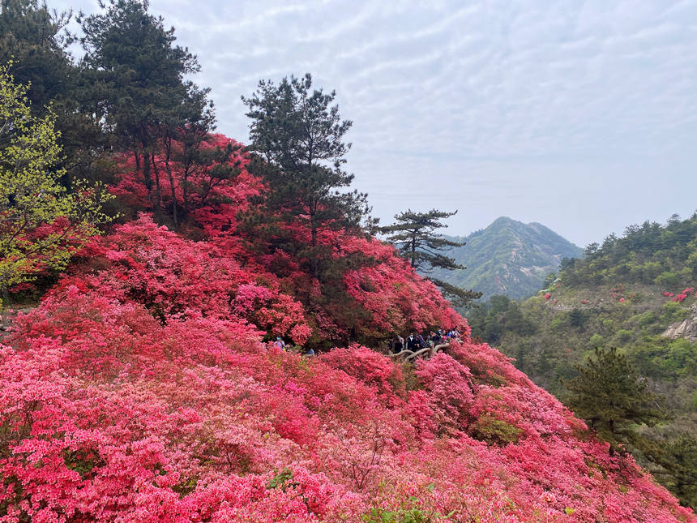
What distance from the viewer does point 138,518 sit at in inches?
144

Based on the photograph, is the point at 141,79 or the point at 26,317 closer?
the point at 26,317

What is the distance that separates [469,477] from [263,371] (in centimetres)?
636

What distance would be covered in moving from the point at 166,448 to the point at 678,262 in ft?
277

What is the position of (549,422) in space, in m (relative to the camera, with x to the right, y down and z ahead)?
(9.15, 7.35, 14.18)

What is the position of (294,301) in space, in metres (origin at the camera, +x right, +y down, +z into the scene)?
(-2.78, 2.04, 16.02)

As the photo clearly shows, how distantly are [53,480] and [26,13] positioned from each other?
23589 mm

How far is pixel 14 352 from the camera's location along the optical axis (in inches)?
260

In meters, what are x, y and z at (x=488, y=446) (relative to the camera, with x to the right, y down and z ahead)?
(5.42, 7.16, 12.05)

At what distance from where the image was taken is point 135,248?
45.3ft

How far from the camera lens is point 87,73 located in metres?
16.9

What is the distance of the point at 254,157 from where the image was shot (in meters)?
18.0

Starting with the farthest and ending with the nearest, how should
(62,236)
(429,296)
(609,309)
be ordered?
(609,309) → (429,296) → (62,236)

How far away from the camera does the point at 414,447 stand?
32.2ft

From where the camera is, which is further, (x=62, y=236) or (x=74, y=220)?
(x=74, y=220)

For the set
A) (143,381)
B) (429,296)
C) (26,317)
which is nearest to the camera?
(143,381)

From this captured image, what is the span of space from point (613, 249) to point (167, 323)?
94443mm

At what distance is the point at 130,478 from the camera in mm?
4270

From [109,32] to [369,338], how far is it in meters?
24.4

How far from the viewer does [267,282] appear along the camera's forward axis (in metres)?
15.7

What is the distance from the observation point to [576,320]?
53688 mm

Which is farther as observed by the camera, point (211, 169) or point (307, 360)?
point (211, 169)

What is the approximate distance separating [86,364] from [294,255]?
11448mm
